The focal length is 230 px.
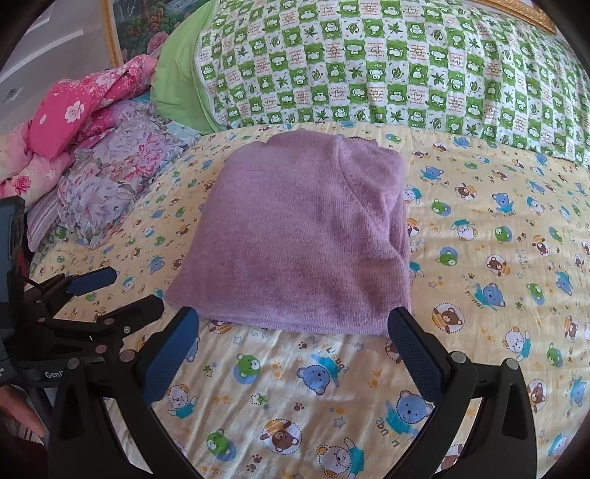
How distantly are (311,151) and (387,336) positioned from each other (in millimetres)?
241

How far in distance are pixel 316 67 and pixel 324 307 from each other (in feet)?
1.490

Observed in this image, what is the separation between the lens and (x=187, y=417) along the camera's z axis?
14.3 centimetres

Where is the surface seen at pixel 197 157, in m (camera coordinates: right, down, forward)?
(-0.238, -0.231, 0.519)

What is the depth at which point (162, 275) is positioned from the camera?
0.872 feet

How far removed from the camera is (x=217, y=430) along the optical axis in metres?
0.134

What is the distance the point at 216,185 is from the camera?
0.264 m

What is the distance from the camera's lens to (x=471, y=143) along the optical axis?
29.1cm

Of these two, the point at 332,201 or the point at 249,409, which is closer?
the point at 249,409

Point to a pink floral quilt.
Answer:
(85, 107)

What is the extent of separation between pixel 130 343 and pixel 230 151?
17.11 inches

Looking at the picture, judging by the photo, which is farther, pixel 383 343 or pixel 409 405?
pixel 383 343

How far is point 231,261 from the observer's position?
7.82 inches

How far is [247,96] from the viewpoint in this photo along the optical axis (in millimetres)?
456

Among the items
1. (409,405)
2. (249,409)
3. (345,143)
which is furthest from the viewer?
(345,143)

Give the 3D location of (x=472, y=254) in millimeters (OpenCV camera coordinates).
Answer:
(203, 8, 193)

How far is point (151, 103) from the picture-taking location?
1.734 feet

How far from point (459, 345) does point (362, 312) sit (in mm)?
97
